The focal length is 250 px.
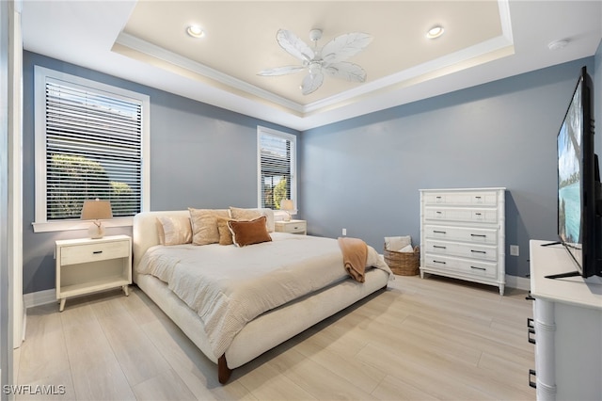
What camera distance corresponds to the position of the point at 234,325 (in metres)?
1.51

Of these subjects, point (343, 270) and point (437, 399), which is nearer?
point (437, 399)

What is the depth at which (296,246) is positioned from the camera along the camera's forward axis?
108 inches

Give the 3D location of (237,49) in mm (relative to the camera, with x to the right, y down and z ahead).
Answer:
(-740, -1760, 2900)

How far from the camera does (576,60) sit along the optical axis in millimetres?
2709

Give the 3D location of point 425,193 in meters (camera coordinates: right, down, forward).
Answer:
(1.72, -0.10, 3.44)

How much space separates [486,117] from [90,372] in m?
4.68

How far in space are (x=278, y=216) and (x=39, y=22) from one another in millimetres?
3966

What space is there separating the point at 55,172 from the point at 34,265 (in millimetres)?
987

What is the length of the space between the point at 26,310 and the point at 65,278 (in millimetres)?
382

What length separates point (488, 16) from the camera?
2.35 m

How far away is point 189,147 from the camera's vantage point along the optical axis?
3.76 metres

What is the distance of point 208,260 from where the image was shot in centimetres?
222

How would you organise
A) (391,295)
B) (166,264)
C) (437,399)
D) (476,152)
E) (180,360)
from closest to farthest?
(437,399) → (180,360) → (166,264) → (391,295) → (476,152)

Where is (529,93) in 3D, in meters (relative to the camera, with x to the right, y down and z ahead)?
(2.74, -1.28, 2.99)

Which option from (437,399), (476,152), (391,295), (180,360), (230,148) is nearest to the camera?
(437,399)

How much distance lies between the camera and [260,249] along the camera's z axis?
2.62m

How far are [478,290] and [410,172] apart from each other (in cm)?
184

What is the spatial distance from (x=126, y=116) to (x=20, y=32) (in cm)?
129

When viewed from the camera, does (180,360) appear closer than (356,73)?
Yes

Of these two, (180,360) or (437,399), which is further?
(180,360)

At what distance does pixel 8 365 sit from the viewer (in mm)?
1052

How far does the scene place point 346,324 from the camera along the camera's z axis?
7.16 feet
